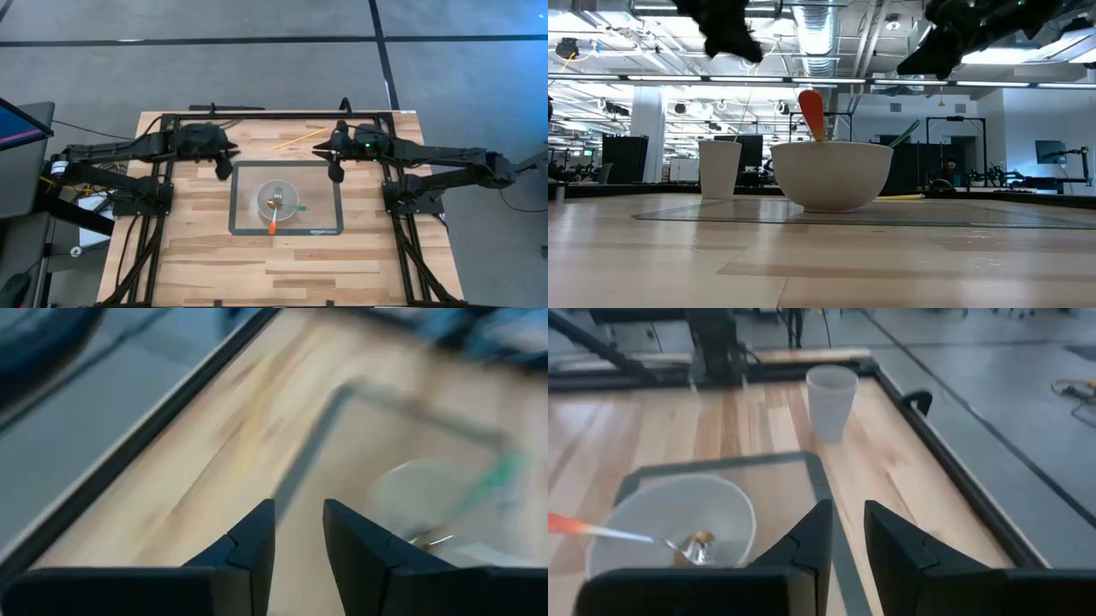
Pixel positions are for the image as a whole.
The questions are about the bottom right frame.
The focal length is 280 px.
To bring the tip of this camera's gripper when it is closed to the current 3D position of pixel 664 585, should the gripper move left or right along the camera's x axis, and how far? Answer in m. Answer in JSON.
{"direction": "left", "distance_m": 0.031}

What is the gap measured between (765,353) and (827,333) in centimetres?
298.0

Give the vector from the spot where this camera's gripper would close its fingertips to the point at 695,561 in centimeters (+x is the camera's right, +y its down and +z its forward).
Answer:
(-14.8, 8.6, 18.8)

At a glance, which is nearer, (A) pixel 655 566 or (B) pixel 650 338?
(A) pixel 655 566

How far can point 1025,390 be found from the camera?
2.65 metres

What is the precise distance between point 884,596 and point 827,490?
1.084ft

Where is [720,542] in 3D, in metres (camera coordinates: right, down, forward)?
(-0.125, 0.095, 0.339)

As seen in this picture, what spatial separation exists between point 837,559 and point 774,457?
20.2 centimetres

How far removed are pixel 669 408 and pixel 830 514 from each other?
55.6 centimetres

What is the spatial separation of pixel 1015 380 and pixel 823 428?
3.16 m

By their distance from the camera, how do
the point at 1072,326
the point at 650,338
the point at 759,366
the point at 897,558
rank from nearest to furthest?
the point at 897,558 < the point at 759,366 < the point at 650,338 < the point at 1072,326

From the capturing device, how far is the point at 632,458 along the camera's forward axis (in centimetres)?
43.7

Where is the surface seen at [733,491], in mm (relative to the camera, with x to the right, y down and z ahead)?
(-99, 30, 309)

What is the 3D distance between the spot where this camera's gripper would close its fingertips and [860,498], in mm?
301

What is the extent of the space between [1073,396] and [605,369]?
3540mm

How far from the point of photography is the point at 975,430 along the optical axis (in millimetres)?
2130

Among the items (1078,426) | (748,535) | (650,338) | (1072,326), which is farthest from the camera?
(1072,326)

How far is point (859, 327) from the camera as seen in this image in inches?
144.58

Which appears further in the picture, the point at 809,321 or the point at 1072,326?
the point at 1072,326

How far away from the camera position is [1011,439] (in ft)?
6.81

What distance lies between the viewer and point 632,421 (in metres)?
0.51

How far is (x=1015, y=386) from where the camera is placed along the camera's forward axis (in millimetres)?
2701

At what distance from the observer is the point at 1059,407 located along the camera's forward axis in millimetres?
2463

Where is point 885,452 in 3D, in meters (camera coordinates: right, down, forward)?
(0.108, -0.020, 0.481)

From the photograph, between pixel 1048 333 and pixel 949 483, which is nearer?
pixel 949 483

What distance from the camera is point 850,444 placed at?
1.621 feet

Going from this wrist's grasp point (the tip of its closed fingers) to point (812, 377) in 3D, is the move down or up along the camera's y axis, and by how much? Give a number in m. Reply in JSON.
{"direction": "up", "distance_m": 0.160}
